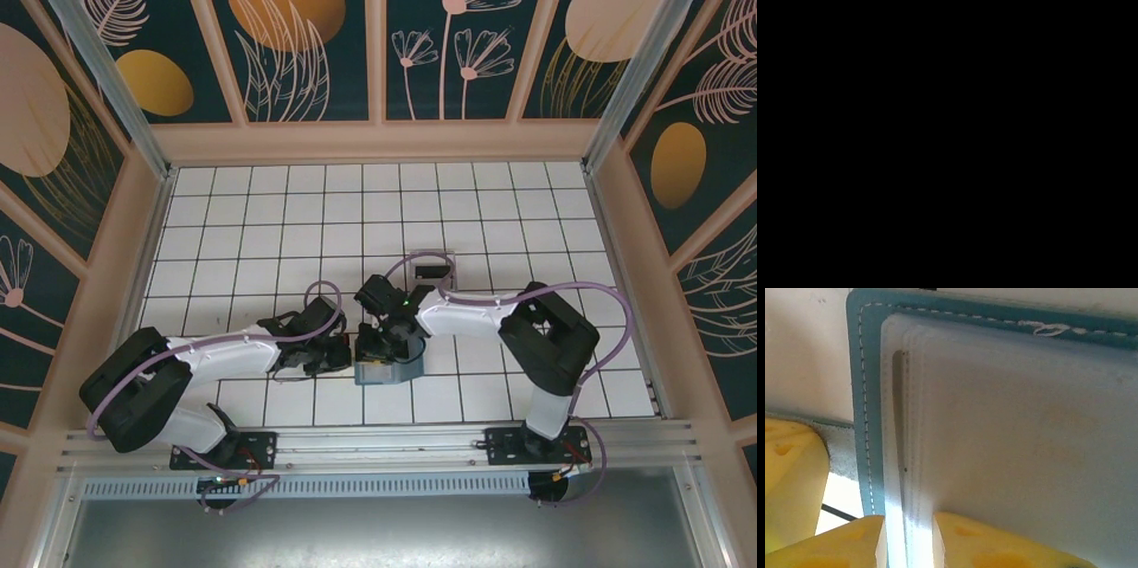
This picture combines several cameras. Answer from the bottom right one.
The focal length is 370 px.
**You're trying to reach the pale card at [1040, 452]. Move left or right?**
From what I can see, right.

